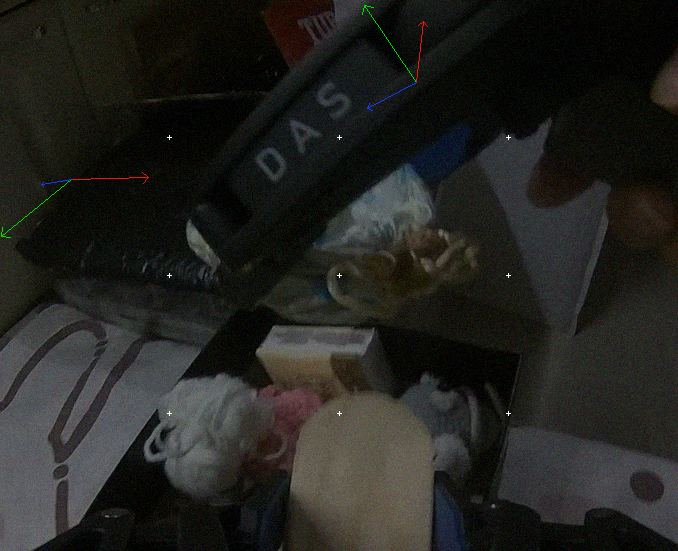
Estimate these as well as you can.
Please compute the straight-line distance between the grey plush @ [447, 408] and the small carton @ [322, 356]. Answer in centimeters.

The real-world distance between the grey plush @ [447, 408] and the small carton @ [322, 356] is approximately 7.5 cm.

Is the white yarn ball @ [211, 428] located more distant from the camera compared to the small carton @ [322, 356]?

No.

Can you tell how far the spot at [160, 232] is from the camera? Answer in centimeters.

From where the picture was taken, the spot at [160, 232] is about 36.4 cm away.

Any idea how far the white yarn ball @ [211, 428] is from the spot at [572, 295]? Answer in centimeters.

The direct distance between the white yarn ball @ [211, 428] and the spot at [572, 295] works out to 45.5 cm.

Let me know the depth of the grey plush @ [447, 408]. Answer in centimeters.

The distance between the lens and the grey plush @ [447, 408] is 23.9 cm.

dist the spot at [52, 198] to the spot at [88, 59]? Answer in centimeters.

The vector from the spot at [52, 198] to the spot at [88, 59] has a length of 16.1 cm.

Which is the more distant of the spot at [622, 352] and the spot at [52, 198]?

In this photo, of the spot at [622, 352] and the spot at [52, 198], the more distant one is the spot at [622, 352].

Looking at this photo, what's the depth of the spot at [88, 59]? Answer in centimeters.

The distance from the camera to the spot at [88, 59] comes out to 46.0 cm.

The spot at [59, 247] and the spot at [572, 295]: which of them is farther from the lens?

When the spot at [59, 247] and the spot at [572, 295] are compared by camera distance, the farther is the spot at [572, 295].

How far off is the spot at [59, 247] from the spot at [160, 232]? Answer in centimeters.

The straight-line distance between the spot at [160, 232] and the spot at [59, 247] is 11.1 cm.

